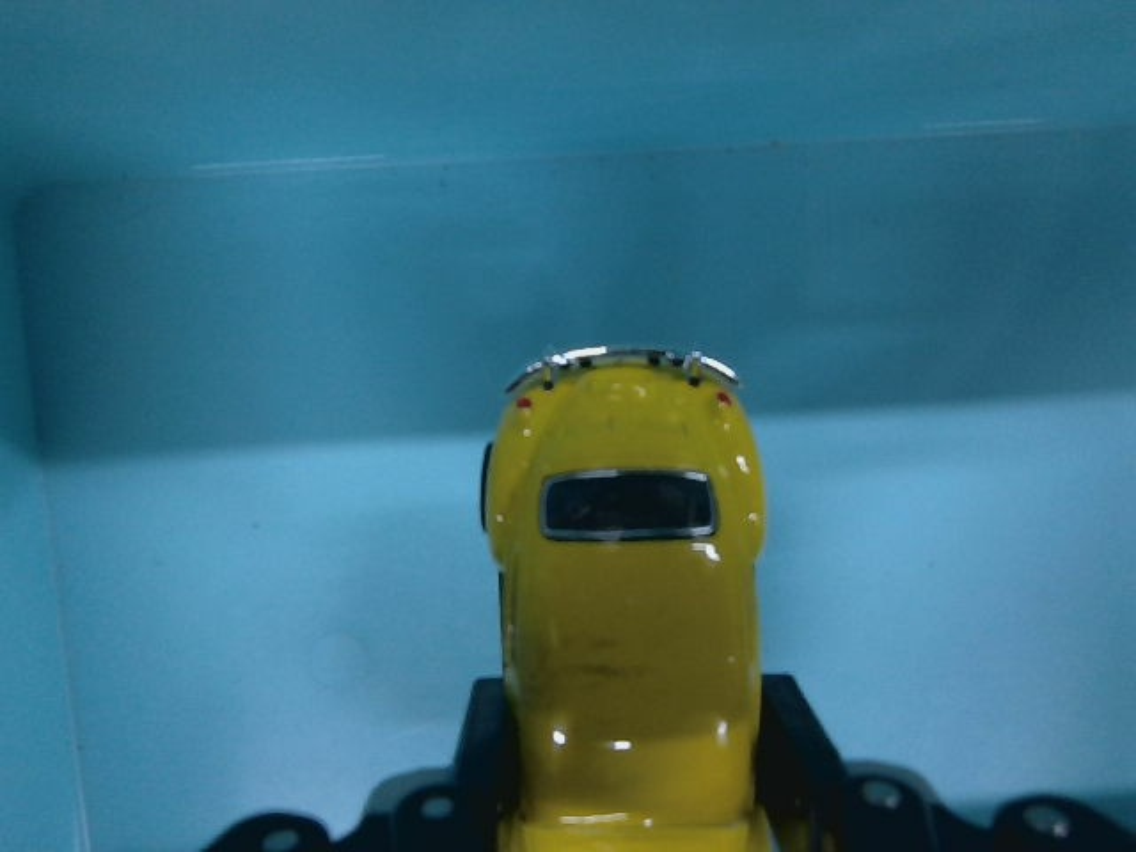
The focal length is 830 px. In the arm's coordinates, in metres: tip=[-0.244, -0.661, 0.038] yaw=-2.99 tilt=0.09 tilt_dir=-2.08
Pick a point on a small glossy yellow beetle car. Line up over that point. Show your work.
Small glossy yellow beetle car: pixel (625, 492)
Spot straight below the gripper: (632, 723)
Offset right in the picture ≈ -0.004 m
Offset up in the picture ≈ 0.048 m
Picture right, in the arm's axes = (cos(yaw), sin(yaw)) = (cos(-2.99), sin(-2.99)) = (-0.989, -0.151)
Picture up, in the arm's axes = (-sin(yaw), cos(yaw)) = (0.151, -0.989)
Move = offset right × picture right + offset up × picture up = -0.004 × (-0.989, -0.151) + 0.048 × (0.151, -0.989) = (0.011, -0.047) m
Goal = tip + move = (-0.244, -0.661) + (0.011, -0.047) = (-0.233, -0.708) m
Length of the move = √(0.011² + (-0.047)²) = 0.048 m
Lined up before the move (within 0.02 m)? 0.048 ≥ 0.02, so no
